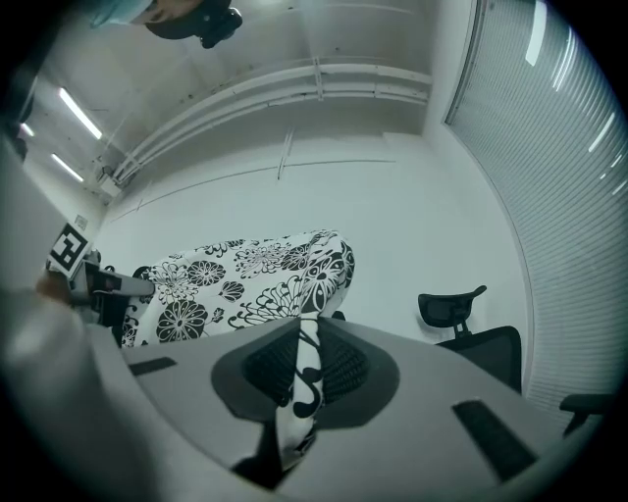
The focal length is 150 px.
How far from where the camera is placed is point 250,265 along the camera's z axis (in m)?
0.236

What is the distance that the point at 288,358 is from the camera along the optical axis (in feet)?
0.269

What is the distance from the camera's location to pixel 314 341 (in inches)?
3.69

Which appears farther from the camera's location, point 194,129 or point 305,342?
point 194,129

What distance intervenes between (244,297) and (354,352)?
0.526 ft

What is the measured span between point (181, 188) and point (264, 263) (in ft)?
2.979

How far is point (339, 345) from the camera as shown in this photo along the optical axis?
0.077 metres

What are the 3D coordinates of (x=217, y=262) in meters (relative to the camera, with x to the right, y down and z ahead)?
(-0.175, 0.027, 0.246)

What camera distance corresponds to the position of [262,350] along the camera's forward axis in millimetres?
65

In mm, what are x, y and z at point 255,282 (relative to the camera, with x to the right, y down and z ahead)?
(-82, 51, 203)

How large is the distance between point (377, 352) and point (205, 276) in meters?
0.270

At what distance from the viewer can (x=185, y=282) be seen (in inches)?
8.07

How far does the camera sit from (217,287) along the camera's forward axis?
0.672 feet

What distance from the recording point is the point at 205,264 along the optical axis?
0.791ft

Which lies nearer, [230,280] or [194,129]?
[230,280]

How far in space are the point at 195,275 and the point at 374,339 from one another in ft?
0.934

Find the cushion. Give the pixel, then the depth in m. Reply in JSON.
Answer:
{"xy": [245, 279], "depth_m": 0.212}

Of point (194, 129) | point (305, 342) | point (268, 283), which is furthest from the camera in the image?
point (194, 129)
